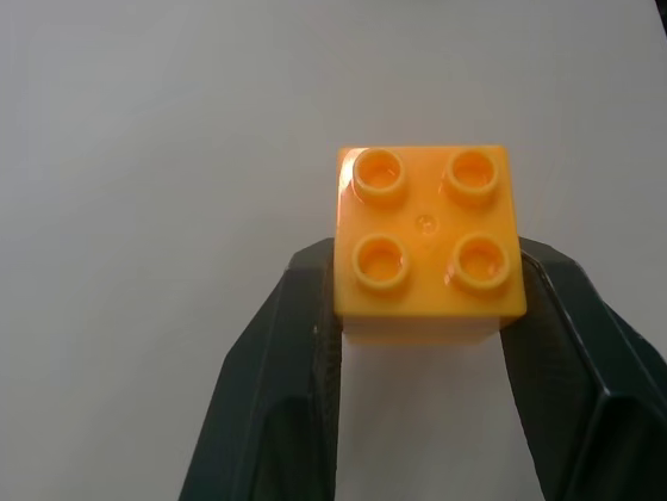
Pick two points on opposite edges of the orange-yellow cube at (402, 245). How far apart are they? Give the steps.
True size ≈ 3.2 cm
Opposite edges: (335, 245), (518, 245)
Apparent size = 518 − 335 = 183 px
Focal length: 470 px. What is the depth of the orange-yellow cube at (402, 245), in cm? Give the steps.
Depth = focal length × true size ÷ apparent size = 470 × 3.2 ÷ 183 = 8.2 cm
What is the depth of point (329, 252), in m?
0.09
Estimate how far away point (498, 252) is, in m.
0.08
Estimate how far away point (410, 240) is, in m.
0.08
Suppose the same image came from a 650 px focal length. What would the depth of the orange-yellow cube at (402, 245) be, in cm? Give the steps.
Depth = focal length × true size ÷ apparent size = 650 × 3.2 ÷ 183 = 11.4 cm
